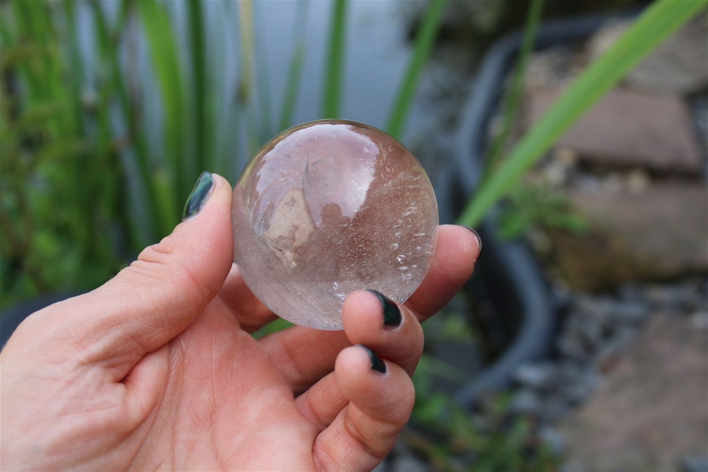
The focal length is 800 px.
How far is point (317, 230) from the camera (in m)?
0.212
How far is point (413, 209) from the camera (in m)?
0.217
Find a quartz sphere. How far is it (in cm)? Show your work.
Pixel: (332, 220)
Endpoints: (240, 268), (424, 172)
Size in the image = sqrt((424 - 240)^2 + (268 - 172)^2) = 208 px
True size: about 5.6 cm
Depth = focal length * true size / size in the image = 800 * 5.6 / 208 = 21.5 cm
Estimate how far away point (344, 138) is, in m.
0.217
